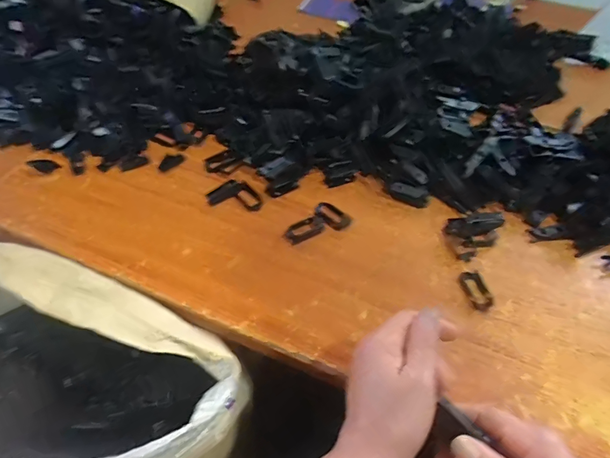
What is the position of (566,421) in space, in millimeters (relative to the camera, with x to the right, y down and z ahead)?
(245, 180, 389)

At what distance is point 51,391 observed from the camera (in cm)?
48.9

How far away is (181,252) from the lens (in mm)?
489

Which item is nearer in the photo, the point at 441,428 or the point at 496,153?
the point at 441,428

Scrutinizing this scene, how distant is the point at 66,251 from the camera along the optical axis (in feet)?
1.580

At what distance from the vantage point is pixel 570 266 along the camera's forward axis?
19.68 inches

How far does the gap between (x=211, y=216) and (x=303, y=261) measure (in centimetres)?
13.2

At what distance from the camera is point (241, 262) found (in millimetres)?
480

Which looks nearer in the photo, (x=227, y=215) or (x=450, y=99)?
(x=227, y=215)

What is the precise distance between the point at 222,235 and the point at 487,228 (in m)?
0.320

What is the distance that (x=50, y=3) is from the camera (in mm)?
644

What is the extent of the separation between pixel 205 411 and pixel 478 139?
0.468 m

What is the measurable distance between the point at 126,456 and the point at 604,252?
560mm

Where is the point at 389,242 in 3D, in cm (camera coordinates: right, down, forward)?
(10.4, 1.6, 50.8)

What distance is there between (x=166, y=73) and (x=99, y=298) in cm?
36.9

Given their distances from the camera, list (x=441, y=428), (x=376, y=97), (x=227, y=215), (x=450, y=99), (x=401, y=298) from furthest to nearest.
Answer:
(x=450, y=99)
(x=376, y=97)
(x=227, y=215)
(x=401, y=298)
(x=441, y=428)

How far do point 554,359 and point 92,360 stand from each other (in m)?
0.515

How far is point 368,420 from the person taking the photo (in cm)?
28.2

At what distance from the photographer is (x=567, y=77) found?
3.459ft

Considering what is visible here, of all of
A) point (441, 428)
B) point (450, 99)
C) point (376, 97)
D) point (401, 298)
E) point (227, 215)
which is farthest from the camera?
point (450, 99)

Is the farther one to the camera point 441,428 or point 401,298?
point 401,298

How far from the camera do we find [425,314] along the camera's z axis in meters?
0.331

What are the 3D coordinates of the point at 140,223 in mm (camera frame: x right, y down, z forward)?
(-203, -6, 513)
